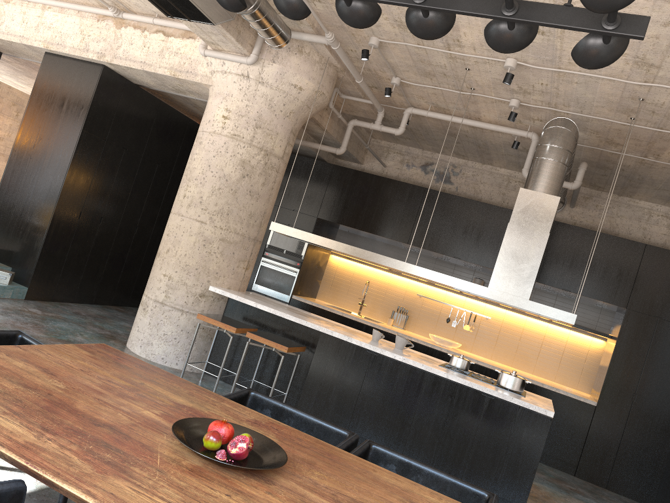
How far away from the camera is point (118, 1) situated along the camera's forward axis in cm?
657

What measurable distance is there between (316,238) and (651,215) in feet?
17.0

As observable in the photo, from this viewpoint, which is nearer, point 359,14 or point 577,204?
point 359,14

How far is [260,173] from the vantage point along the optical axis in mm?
6295

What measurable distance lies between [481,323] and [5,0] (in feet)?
26.1

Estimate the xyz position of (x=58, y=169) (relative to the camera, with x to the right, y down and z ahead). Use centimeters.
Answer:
(-339, -101, 711)

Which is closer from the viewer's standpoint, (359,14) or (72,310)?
(359,14)

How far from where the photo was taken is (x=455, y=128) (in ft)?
25.4

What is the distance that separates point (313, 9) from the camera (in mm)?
5507

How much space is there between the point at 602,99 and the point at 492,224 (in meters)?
2.70

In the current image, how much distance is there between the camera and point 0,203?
7344 mm

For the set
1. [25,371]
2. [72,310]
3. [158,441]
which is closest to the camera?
[158,441]

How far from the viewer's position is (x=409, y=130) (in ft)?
28.0

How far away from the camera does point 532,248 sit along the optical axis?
5.32 meters

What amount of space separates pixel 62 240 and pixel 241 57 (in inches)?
133

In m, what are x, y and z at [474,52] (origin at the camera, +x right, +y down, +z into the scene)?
(1.27, -1.82, 5.32)

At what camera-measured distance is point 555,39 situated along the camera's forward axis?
15.2 ft

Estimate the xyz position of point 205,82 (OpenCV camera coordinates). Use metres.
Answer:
(-1.43, -1.87, 6.41)

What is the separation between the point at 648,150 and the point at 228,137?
4552 millimetres

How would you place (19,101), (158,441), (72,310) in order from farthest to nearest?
(19,101) → (72,310) → (158,441)

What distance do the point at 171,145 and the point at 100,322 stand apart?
292 centimetres

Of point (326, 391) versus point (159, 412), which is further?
point (326, 391)

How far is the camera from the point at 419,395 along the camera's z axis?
5196 mm
